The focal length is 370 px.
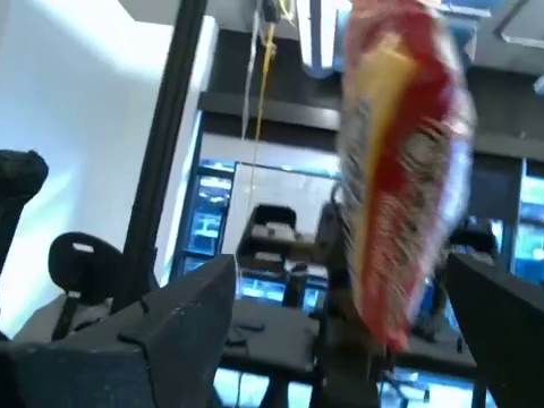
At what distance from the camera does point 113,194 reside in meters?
3.18

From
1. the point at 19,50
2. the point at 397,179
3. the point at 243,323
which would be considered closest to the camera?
the point at 397,179

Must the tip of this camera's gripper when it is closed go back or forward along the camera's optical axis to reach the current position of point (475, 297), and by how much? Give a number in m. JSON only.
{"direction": "back", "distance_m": 0.021}

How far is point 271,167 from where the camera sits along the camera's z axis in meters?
3.53

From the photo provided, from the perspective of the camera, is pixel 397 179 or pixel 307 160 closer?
pixel 397 179

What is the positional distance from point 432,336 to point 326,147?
2.81 metres

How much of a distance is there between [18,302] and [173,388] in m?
3.17

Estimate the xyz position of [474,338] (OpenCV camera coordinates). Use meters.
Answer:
(0.051, 0.034, 0.087)

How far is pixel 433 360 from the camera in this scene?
0.78 meters

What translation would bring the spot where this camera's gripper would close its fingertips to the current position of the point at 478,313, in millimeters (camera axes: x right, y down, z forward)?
(28, 8, -23)

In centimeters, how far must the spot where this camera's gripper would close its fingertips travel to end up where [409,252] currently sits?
4.9

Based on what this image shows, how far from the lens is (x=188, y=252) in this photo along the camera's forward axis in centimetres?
372.7

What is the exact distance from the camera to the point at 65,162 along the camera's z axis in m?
2.81

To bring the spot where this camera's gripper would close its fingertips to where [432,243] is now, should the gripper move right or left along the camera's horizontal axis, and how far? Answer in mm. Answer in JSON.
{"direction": "right", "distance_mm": 41}

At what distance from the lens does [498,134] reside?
3.23 m

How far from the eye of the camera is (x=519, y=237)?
334.1 cm

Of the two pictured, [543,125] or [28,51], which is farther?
[543,125]

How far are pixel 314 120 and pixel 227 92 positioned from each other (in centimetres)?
88.8

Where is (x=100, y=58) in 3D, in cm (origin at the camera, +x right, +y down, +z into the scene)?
(-129.2, -110.7, 292.5)

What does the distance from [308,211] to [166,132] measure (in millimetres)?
2786

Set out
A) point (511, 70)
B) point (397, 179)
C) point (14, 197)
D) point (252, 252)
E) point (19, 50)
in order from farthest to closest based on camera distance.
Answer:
point (511, 70), point (19, 50), point (14, 197), point (252, 252), point (397, 179)

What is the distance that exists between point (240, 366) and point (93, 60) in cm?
278.8

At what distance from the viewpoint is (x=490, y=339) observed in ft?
0.26

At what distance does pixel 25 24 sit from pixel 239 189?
192.8 centimetres

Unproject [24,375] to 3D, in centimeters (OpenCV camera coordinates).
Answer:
(-2.4, 1.7, 3.9)

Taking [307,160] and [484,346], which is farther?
[307,160]

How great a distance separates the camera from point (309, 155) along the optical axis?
11.666ft
